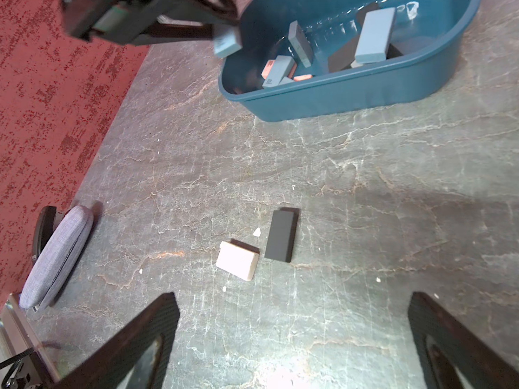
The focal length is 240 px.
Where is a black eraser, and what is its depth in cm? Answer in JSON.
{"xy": [280, 235], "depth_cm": 22.7}
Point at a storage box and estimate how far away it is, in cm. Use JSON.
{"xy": [342, 95], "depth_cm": 21.4}
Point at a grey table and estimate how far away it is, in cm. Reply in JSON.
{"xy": [470, 187], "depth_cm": 17.6}
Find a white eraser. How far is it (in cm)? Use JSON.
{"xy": [237, 260], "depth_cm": 23.9}
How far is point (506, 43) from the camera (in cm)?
20.0
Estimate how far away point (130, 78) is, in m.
0.647
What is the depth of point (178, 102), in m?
0.440
